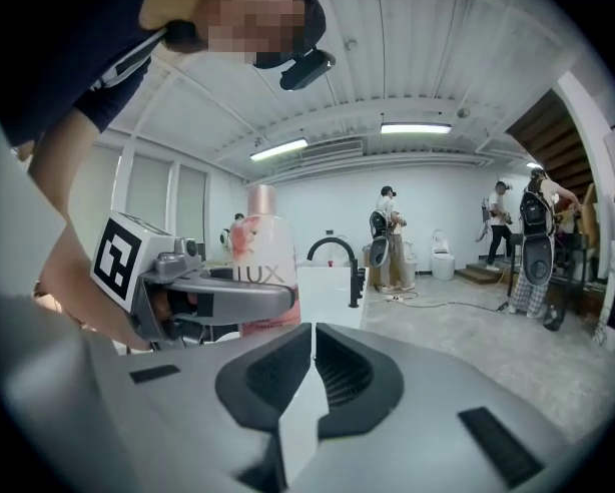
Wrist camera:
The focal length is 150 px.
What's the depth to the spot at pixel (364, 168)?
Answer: 3.26m
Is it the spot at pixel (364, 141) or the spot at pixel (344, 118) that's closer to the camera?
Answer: the spot at pixel (344, 118)
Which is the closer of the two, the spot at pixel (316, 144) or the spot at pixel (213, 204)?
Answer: the spot at pixel (316, 144)
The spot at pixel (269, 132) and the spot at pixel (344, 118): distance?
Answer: 1.32m
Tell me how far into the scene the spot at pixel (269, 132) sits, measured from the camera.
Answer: 2.31m
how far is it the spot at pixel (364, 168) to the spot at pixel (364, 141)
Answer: 0.65m
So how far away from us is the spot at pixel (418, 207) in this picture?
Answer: 2.92m
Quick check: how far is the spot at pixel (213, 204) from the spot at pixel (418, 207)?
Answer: 4.75m
